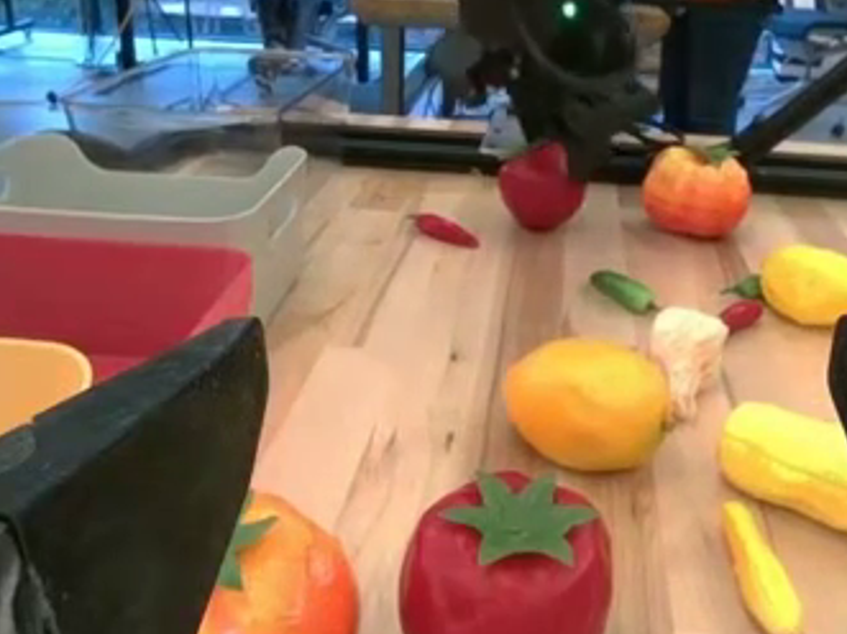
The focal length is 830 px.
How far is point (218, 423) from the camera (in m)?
0.091
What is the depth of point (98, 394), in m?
0.082
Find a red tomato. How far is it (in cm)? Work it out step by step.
Position in the image: (507, 614)
Opposite edges: (403, 575), (610, 575)
Apparent size = 610 - 403 = 207 px
Physical size ≈ 6.2 cm
Distance = focal length * physical size / apparent size = 830 * 6.2 / 207 = 24.9 cm
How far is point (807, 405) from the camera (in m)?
0.427
